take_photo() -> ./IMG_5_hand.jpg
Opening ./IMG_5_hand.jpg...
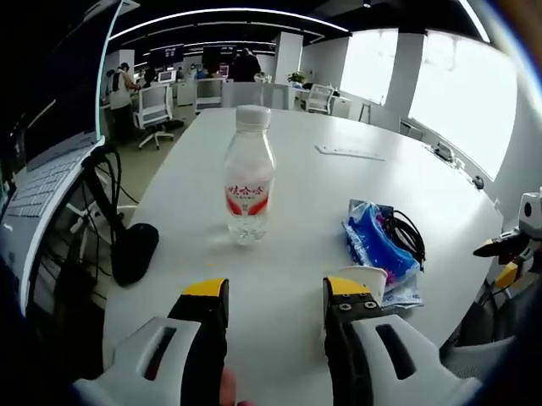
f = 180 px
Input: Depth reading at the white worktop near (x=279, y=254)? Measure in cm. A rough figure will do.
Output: 23 cm
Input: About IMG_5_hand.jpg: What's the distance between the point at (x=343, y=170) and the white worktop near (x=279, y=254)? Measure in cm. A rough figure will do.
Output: 31 cm
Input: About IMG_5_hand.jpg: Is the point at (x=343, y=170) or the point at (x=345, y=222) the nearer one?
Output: the point at (x=345, y=222)
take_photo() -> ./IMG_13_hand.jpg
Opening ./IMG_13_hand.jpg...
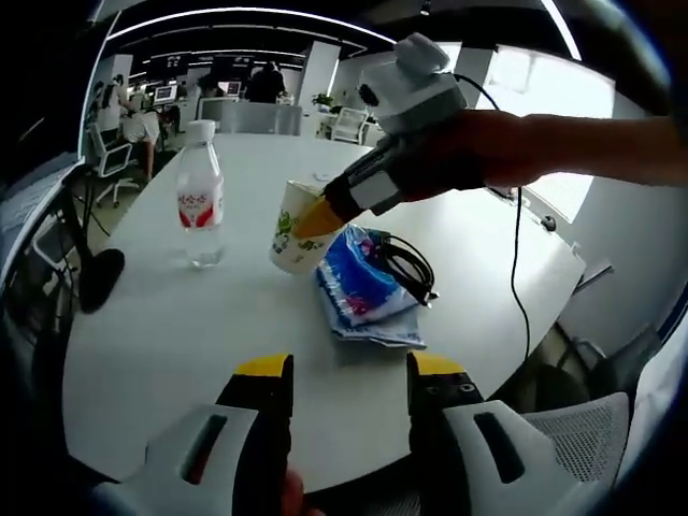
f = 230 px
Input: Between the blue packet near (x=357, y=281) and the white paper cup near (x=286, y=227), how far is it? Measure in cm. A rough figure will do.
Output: 10 cm
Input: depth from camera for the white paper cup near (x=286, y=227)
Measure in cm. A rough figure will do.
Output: 20 cm
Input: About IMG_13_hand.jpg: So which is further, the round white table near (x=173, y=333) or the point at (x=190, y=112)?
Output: the point at (x=190, y=112)
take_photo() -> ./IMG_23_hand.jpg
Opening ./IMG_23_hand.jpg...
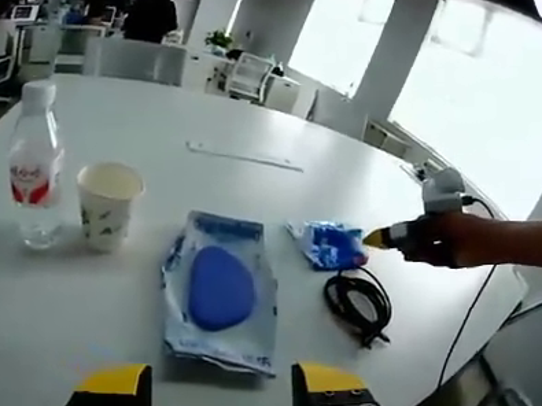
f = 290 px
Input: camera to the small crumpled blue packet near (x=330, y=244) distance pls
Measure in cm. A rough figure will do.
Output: 46 cm
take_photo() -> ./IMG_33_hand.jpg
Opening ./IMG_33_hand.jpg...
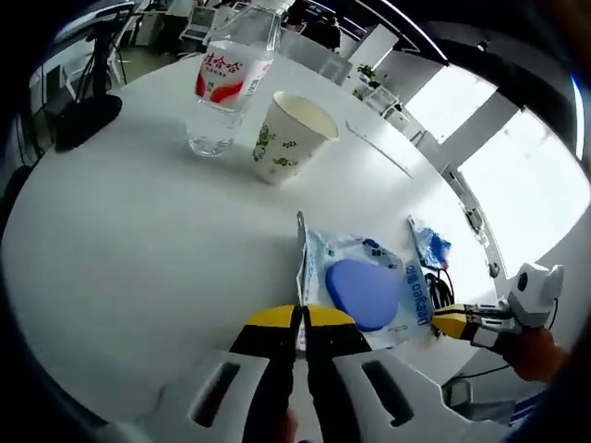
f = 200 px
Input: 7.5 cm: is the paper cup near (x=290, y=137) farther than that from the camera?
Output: yes
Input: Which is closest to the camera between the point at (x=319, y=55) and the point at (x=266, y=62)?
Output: the point at (x=266, y=62)
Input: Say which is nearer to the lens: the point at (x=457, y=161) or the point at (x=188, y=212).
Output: the point at (x=188, y=212)
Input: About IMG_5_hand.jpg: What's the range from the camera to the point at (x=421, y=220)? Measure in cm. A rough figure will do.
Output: 33 cm
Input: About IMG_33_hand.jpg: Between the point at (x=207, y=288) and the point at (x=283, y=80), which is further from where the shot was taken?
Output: the point at (x=283, y=80)
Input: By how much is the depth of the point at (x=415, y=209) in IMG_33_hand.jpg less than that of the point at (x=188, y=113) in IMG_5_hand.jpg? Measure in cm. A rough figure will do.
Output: 295 cm
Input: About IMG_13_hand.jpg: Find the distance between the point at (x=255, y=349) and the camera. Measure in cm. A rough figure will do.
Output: 19 cm
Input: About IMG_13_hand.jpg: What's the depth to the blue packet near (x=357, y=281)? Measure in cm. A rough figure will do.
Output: 26 cm
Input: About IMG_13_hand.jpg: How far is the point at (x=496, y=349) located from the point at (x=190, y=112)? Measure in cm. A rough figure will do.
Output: 557 cm
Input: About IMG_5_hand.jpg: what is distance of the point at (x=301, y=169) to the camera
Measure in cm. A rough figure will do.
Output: 42 cm
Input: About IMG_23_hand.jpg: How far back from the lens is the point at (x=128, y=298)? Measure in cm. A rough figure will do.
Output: 24 cm
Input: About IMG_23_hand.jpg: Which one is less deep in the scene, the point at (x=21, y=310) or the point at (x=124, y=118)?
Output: the point at (x=21, y=310)
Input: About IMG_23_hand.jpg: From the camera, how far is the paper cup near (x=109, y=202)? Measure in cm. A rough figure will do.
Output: 24 cm
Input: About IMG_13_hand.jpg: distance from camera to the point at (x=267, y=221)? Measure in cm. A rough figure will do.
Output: 35 cm
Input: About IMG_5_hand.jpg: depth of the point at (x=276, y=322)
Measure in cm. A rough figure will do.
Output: 16 cm
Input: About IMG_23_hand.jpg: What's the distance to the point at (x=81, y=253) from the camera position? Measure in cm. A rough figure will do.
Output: 26 cm
